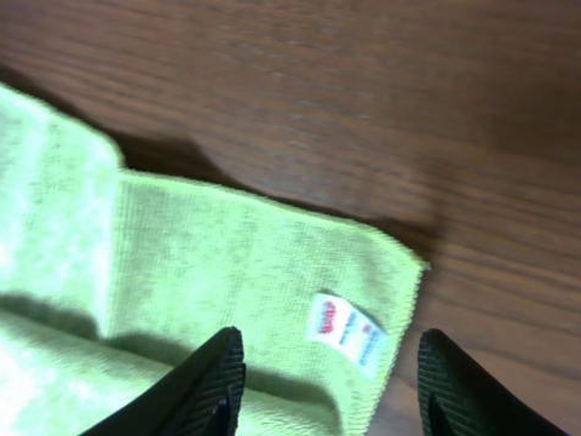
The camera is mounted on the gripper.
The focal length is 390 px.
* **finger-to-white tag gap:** 8.1 centimeters
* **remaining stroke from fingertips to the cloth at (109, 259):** 9.5 centimeters
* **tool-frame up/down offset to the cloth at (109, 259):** Down by 2.9 centimeters
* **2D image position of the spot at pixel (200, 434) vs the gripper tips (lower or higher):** Lower
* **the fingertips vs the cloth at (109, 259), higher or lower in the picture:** Lower
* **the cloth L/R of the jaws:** Left
